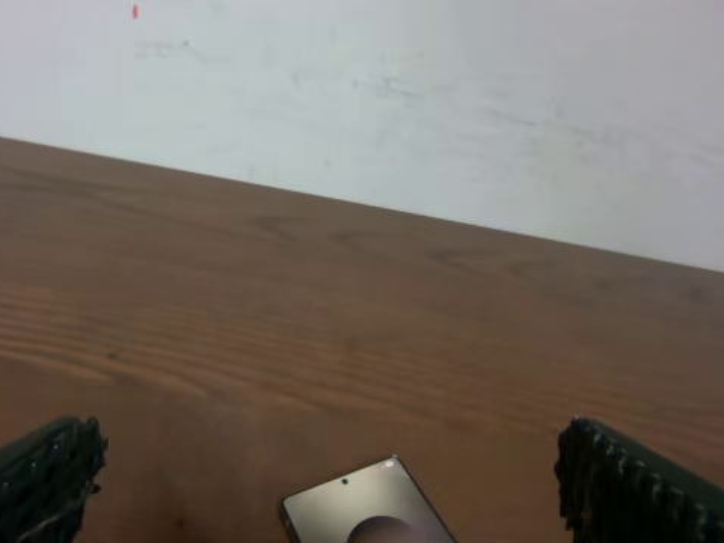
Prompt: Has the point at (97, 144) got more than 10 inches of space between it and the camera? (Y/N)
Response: Y

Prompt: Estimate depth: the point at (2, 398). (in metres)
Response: 0.271 metres

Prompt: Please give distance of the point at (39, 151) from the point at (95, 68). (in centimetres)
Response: 12.0 centimetres

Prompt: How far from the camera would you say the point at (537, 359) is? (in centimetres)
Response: 43.4 centimetres

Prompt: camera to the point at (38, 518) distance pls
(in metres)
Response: 0.078 metres

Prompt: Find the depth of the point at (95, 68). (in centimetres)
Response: 53.2 centimetres

